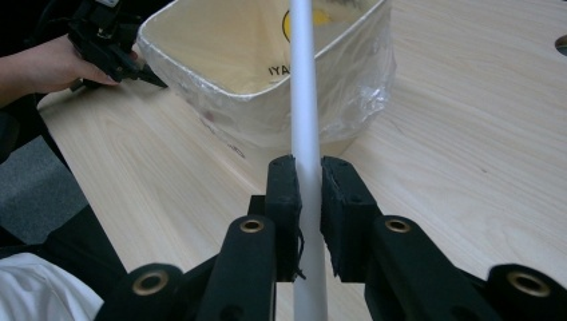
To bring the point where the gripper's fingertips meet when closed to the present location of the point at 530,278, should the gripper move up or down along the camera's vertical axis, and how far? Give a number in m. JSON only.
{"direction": "down", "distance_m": 0.016}

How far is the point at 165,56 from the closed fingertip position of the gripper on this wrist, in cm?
15.1

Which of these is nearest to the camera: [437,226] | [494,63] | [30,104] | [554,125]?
[437,226]

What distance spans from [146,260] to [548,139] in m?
0.400

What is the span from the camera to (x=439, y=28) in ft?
1.283

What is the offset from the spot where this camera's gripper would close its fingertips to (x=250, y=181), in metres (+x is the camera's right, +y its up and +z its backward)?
(-0.043, -0.016, -0.194)

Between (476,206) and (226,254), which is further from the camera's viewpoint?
(476,206)

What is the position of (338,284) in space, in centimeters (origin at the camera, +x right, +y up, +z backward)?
(4.6, -10.1, -23.6)

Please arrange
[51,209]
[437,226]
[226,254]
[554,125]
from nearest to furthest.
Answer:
[226,254] < [437,226] < [554,125] < [51,209]

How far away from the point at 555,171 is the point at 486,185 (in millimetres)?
60

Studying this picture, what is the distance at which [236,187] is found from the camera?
30.5 cm

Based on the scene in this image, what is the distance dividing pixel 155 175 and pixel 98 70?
0.591 ft

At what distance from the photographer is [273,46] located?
0.347m

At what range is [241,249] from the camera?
62 mm

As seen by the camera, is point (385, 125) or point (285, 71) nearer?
point (385, 125)

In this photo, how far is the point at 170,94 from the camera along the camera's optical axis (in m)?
0.411

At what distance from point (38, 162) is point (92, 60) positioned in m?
1.265

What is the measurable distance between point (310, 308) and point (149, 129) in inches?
14.00

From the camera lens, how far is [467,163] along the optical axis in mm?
275

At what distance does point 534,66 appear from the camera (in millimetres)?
327

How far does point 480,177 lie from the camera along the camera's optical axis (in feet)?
0.871

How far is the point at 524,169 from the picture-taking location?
262 mm

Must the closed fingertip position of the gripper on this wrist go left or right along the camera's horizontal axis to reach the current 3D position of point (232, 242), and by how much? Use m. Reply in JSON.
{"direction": "left", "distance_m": 0.020}

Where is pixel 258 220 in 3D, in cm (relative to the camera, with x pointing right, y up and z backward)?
(-0.6, -1.5, -7.3)

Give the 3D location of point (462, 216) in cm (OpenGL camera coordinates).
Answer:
(15.4, -4.8, -24.9)

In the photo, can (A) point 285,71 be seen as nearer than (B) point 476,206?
No

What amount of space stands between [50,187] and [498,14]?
1.531 meters
